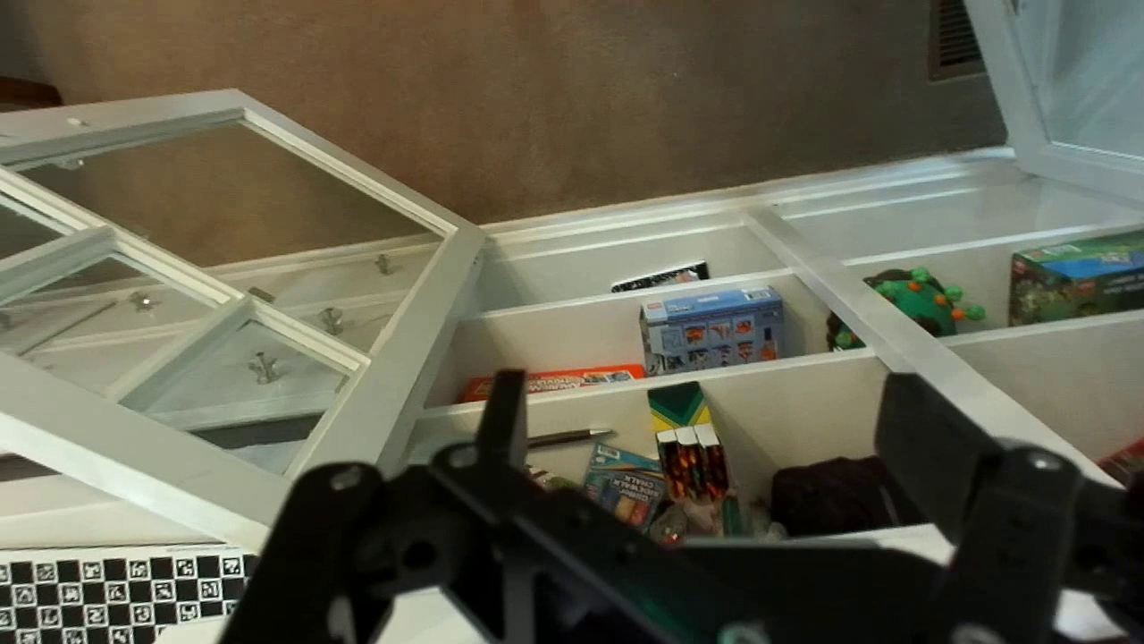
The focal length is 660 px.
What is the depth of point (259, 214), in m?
1.328
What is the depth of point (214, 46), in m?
1.238
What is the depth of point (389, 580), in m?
0.112
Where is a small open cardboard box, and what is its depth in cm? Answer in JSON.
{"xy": [679, 413], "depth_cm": 65.3}
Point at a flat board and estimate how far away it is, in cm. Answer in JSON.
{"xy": [115, 589], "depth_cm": 56.8}
